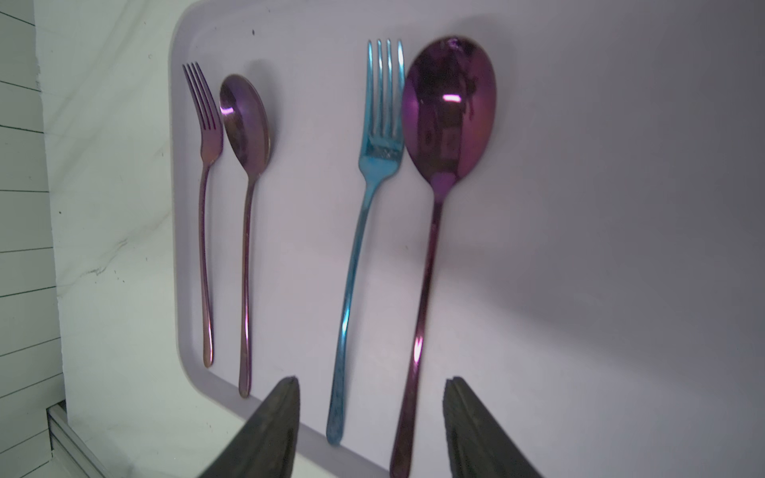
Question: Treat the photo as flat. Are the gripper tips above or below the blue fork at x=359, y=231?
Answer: Below

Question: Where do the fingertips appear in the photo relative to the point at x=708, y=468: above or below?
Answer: Above

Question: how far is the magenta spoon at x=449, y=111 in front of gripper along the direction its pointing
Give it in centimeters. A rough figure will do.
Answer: 6

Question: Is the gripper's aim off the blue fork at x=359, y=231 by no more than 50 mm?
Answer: Yep

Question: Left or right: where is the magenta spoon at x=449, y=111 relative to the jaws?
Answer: right

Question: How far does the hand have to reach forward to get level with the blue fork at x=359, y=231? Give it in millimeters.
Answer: 72

